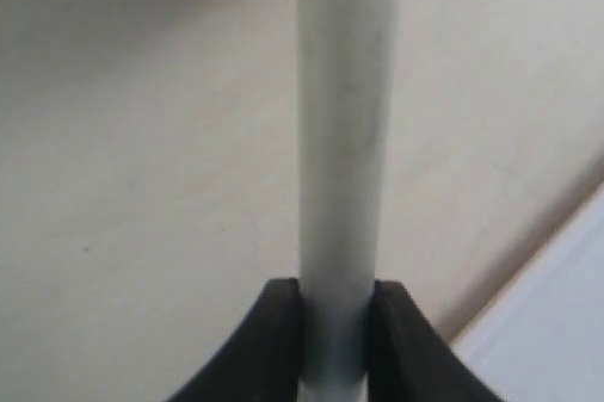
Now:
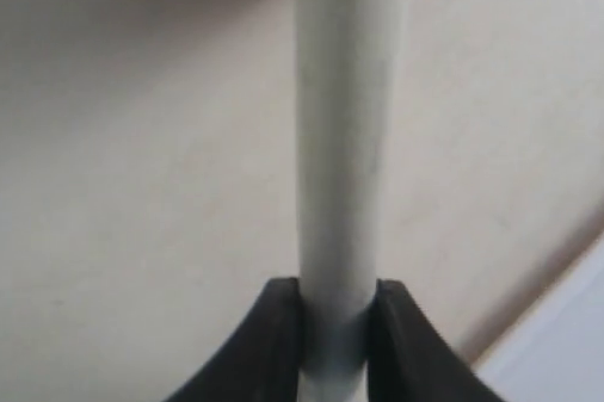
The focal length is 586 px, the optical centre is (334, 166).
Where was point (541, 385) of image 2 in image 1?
[547, 332]
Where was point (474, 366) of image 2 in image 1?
[482, 313]
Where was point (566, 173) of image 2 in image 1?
[568, 122]
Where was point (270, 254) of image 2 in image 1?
[283, 202]
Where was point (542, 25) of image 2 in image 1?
out of view
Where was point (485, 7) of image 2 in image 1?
out of view
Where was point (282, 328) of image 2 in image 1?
on the gripper
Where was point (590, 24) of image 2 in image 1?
out of view
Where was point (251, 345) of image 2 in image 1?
on the gripper
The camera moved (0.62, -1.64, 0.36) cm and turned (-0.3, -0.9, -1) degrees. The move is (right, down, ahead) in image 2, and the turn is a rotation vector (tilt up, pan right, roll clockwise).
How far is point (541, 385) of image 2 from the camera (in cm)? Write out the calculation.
Same point in image 1: (547, 332)
Lens distortion: small
Corrected for the turn = (547, 332) rotated by (0.3, 0.9, 1) degrees = (554, 333)
Parallax in y = 333 - 385 = -52 px
Pixels from centre = 333 - 166 = 167 px
Depth = (focal length * move down - pixels from centre * move ahead) / parallax = (586 * (-1.64) - 167 * 0.36) / (-52) = (-961.04 - 60.12) / (-52) = -1021.16 / (-52) = 19.6 cm
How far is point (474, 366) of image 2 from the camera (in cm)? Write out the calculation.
Same point in image 1: (482, 313)
Lens distortion: small
Corrected for the turn = (482, 313) rotated by (0.3, 0.9, 1) degrees = (489, 313)
Parallax in y = 313 - 366 = -53 px
Pixels from centre = 313 - 166 = 147 px
Depth = (focal length * move down - pixels from centre * move ahead) / parallax = (586 * (-1.64) - 147 * 0.36) / (-53) = (-961.04 - 52.92) / (-53) = -1013.96 / (-53) = 19.1 cm
